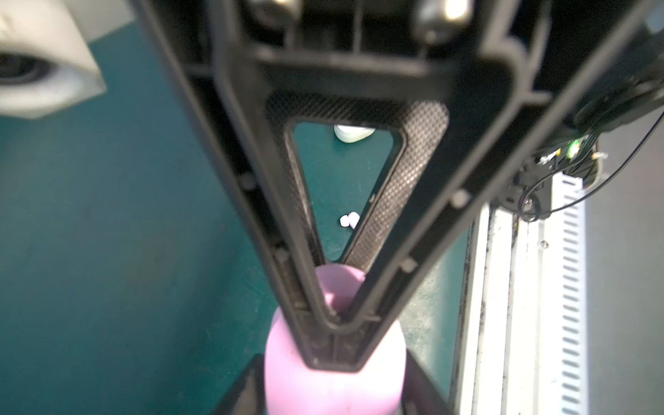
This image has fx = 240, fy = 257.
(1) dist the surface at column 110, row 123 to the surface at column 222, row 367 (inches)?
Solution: 12.3 inches
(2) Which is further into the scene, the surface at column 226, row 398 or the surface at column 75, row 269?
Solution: the surface at column 75, row 269
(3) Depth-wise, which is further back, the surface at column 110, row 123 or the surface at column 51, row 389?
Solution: the surface at column 110, row 123
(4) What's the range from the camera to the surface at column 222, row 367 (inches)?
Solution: 8.8 inches
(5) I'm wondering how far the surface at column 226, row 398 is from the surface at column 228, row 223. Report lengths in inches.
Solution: 9.0 inches
